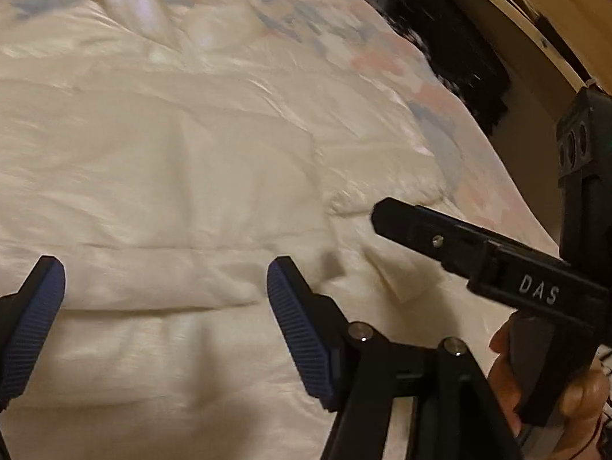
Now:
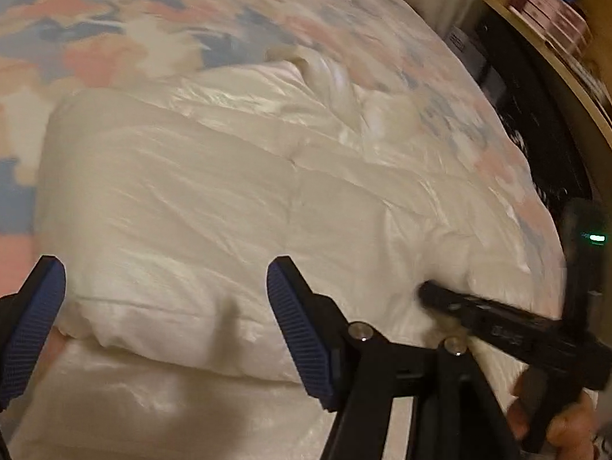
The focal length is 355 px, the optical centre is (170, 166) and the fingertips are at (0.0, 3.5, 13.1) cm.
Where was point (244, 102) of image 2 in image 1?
[37, 47]
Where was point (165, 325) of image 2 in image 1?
out of view
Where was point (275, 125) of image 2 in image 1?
[68, 61]
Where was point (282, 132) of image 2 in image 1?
[73, 65]
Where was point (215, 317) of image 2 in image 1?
out of view
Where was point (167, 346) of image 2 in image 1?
out of view
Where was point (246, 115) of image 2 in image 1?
[38, 59]
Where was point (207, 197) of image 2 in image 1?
out of view
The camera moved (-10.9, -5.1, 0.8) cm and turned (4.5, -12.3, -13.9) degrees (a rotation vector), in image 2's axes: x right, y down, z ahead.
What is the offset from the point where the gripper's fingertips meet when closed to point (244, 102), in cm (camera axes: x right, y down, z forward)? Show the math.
In image 1: (37, 47)
Lens distortion: too large to triangulate
Depth by eye ≈ 36.4 cm
Right of the camera ≈ 7.8 cm
Down from the camera ≈ -6.7 cm
Offset = (right, down, depth) − fingertips = (7.8, -6.7, 36.4) − (0.0, 3.5, 13.1) = (7.8, -10.2, 23.3) cm
Would closing now pinch that exact spot? no
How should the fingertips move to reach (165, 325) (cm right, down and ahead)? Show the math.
In image 1: out of view, so can't triangulate
Depth by eye ≈ 17.1 cm
Right of the camera ≈ -0.3 cm
Down from the camera ≈ 8.2 cm
Offset = (right, down, depth) − fingertips = (-0.3, 8.2, 17.1) − (0.0, 3.5, 13.1) = (-0.3, 4.7, 4.0) cm
Would closing now pinch that exact spot? no
